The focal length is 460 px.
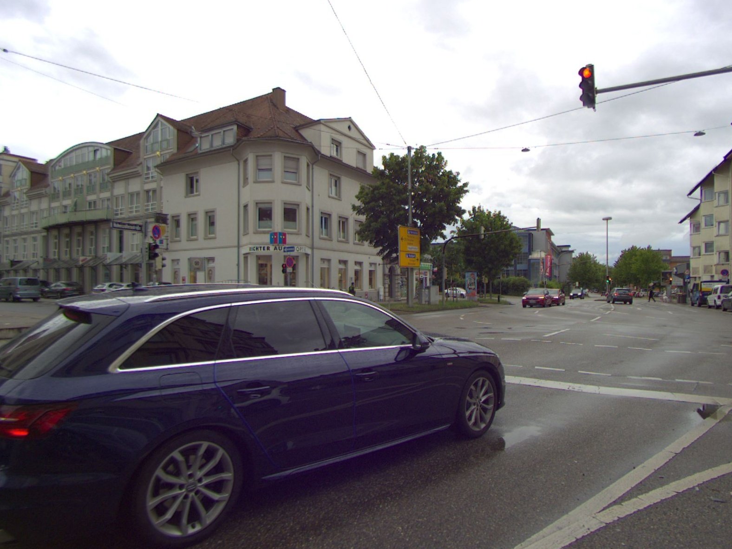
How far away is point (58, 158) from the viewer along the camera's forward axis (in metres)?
49.8

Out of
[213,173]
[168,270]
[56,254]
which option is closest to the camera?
[213,173]

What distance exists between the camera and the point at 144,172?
140ft

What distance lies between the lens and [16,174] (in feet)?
179

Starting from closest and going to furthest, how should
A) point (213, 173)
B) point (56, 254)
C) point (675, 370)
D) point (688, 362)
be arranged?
point (675, 370)
point (688, 362)
point (213, 173)
point (56, 254)

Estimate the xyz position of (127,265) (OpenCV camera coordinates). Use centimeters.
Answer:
(-2258, -80, 4308)

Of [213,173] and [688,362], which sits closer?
[688,362]

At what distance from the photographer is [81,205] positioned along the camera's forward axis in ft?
154

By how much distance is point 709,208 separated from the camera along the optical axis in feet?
162

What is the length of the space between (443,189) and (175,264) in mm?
22764

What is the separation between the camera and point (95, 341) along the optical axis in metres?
2.45

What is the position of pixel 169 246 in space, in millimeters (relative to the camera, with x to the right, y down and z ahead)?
(-16369, -2257, 37865)

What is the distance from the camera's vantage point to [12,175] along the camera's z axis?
2186 inches

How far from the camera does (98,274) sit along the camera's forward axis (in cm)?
4548

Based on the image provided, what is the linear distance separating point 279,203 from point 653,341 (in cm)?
2505

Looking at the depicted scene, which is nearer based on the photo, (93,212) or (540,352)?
(540,352)

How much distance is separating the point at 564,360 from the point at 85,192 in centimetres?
5110

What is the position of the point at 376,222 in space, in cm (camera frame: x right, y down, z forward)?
(70, -331, 3009)

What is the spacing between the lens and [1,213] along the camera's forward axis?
56.9 m

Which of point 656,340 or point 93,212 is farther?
point 93,212

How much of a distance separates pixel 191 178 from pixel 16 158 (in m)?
33.9

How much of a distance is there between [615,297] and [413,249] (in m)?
25.2

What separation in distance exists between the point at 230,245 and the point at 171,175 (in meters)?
9.24
